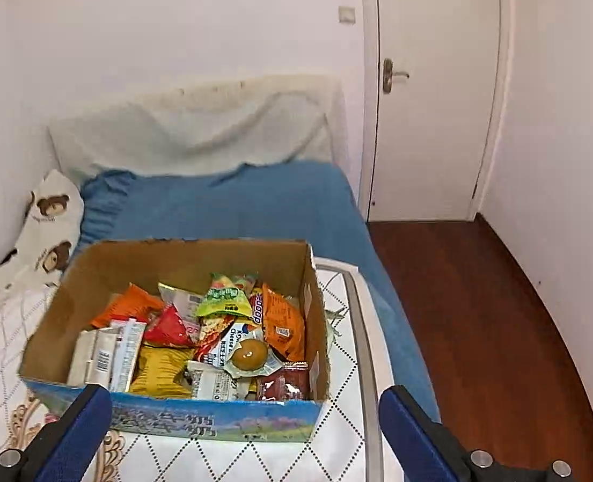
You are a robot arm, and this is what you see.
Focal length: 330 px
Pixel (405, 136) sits 173cm from the camera.
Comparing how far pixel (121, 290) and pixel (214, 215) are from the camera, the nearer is pixel (121, 290).
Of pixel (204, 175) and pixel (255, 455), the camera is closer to pixel (255, 455).
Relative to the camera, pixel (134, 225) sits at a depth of 125cm.
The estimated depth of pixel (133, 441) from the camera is 30cm.
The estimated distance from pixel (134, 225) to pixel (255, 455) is 117cm.
